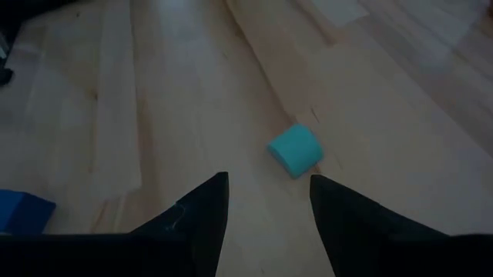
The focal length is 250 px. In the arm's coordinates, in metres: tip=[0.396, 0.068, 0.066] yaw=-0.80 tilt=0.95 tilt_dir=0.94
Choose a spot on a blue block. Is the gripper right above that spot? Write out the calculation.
Blue block: at (26, 211)
Spot straight below the gripper: (290, 226)
Gap right in the image ≈ -0.204 m
Gap up in the image ≈ 0.015 m
Image right, in the arm's axes = (cos(yaw), sin(yaw)) = (cos(-0.80), sin(-0.80)) = (0.697, -0.717)
Image up, in the arm's axes = (-sin(yaw), cos(yaw)) = (0.717, 0.697)
Move = gap right * image right + gap up * image up = -0.204 * (0.697, -0.717) + 0.015 * (0.717, 0.697) = (-0.131, 0.157) m
New position = tip + move = (0.396, 0.068) + (-0.131, 0.157) = (0.265, 0.225) m
Distance to move = sqrt((-0.131)^2 + 0.157^2) = 0.204 m
Lined up (within 0.02 m)? 0.204 >= 0.02, so no
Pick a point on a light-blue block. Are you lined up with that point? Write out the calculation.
Light-blue block: at (295, 148)
Spot straight below the gripper: (290, 226)
Gap right in the image ≈ 0.009 m
Gap up in the image ≈ 0.052 m
Image right, in the arm's axes = (cos(yaw), sin(yaw)) = (cos(-0.80), sin(-0.80)) = (0.697, -0.717)
Image up, in the arm's axes = (-sin(yaw), cos(yaw)) = (0.717, 0.697)
Move = gap right * image right + gap up * image up = 0.009 * (0.697, -0.717) + 0.052 * (0.717, 0.697) = (0.044, 0.030) m
New position = tip + move = (0.396, 0.068) + (0.044, 0.030) = (0.440, 0.098) m
Distance to move = sqrt(0.044^2 + 0.030^2) = 0.053 m
Lined up (within 0.02 m)? 0.053 >= 0.02, so no
